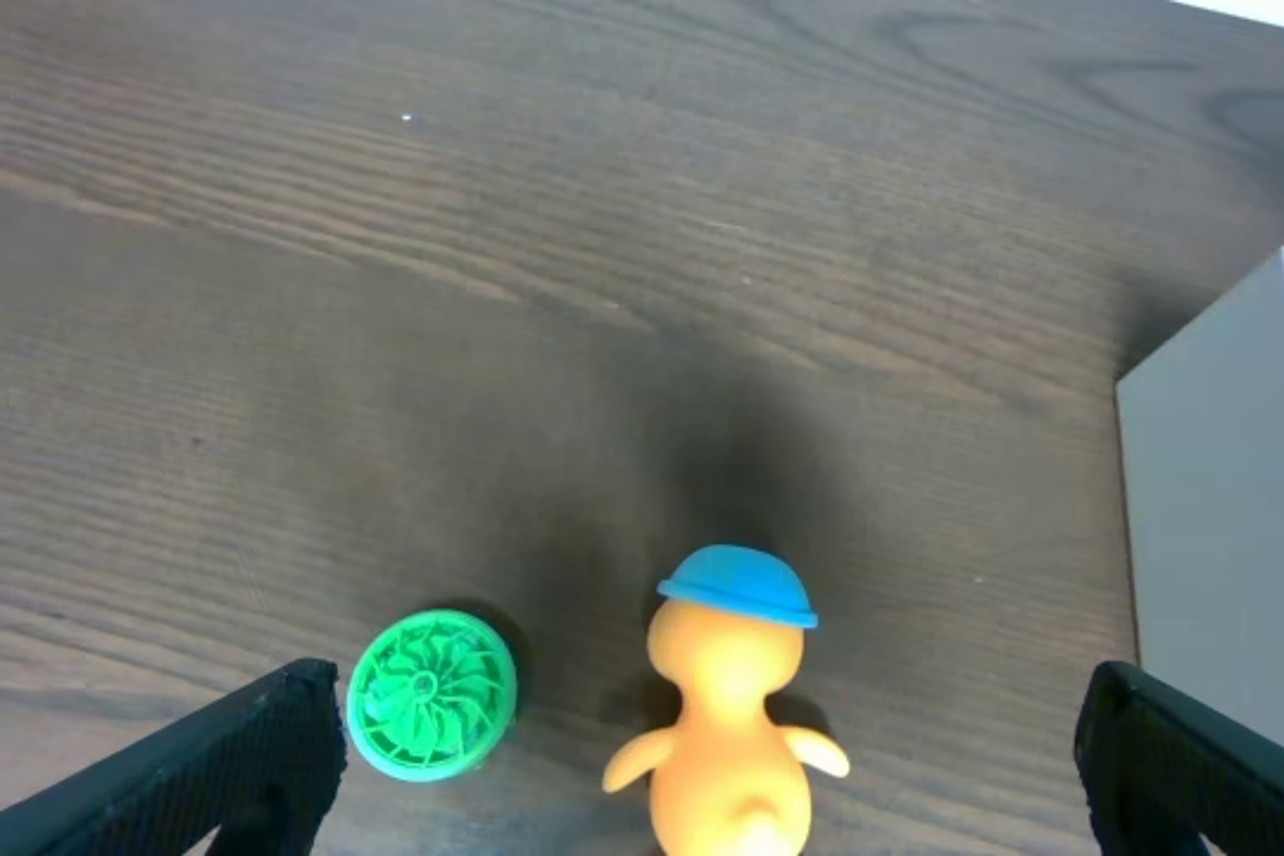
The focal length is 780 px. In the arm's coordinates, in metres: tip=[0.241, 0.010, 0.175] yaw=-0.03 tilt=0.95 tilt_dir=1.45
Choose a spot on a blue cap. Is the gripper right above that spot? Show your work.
Blue cap: pixel (740, 581)
Where the gripper would land: (623, 781)
Offset right in the image: about 0.033 m
Offset up in the image: about 0.059 m
Image right, in the arm's axes = (cos(yaw), sin(yaw)) = (cos(-0.03), sin(-0.03)) = (1.000, -0.030)
Image up, in the arm's axes = (-sin(yaw), cos(yaw)) = (0.030, 1.000)
Move = offset right * image right + offset up * image up = 0.033 * (1.000, -0.030) + 0.059 * (0.030, 1.000) = (0.035, 0.058) m
Goal = tip + move = (0.241, 0.010) + (0.035, 0.058) = (0.276, 0.068) m
Length of the move = sqrt(0.035^2 + 0.058^2) = 0.068 m
Lined up (within 0.02 m)? 0.068 >= 0.02, so no
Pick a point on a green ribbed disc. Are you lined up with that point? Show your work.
Green ribbed disc: pixel (431, 697)
Where the gripper would land: (623, 781)
Offset right in the image: about -0.062 m
Offset up in the image: about 0.023 m
Image right, in the arm's axes = (cos(yaw), sin(yaw)) = (cos(-0.03), sin(-0.03)) = (1.000, -0.030)
Image up, in the arm's axes = (-sin(yaw), cos(yaw)) = (0.030, 1.000)
Move = offset right * image right + offset up * image up = -0.062 * (1.000, -0.030) + 0.023 * (0.030, 1.000) = (-0.061, 0.025) m
Goal = tip + move = (0.241, 0.010) + (-0.061, 0.025) = (0.180, 0.035) m
Length of the move = sqrt((-0.061)^2 + 0.025^2) = 0.066 m
Lined up (within 0.02 m)? 0.066 >= 0.02, so no
